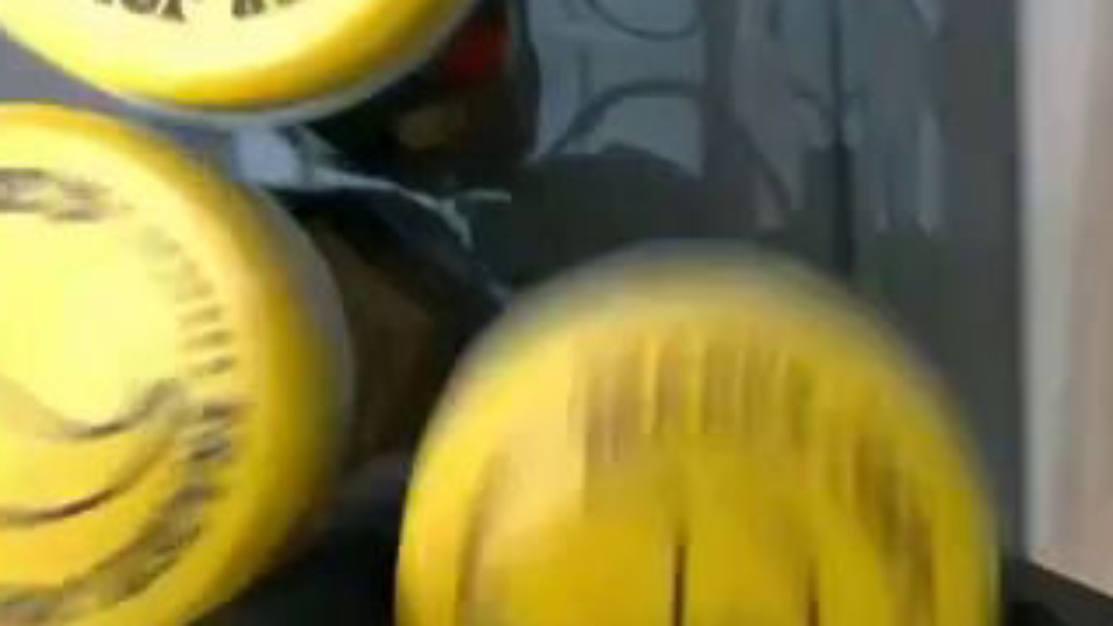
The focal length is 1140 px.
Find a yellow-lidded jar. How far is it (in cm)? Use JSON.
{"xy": [694, 617], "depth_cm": 8.4}
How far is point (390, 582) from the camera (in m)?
0.105
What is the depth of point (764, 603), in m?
0.084
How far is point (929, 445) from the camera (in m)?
0.084
